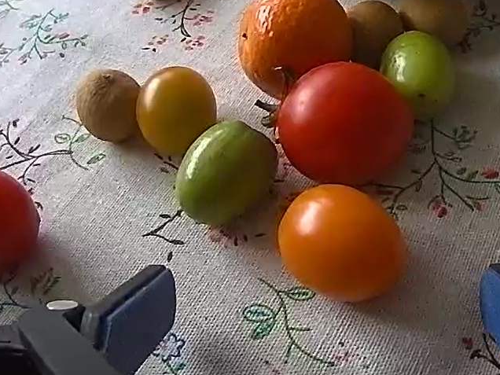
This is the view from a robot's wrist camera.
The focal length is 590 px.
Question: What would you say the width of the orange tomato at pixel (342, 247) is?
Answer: 0.034 m

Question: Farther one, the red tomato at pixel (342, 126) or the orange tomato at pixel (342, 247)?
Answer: the red tomato

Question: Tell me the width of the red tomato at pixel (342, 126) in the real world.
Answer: 0.038 m

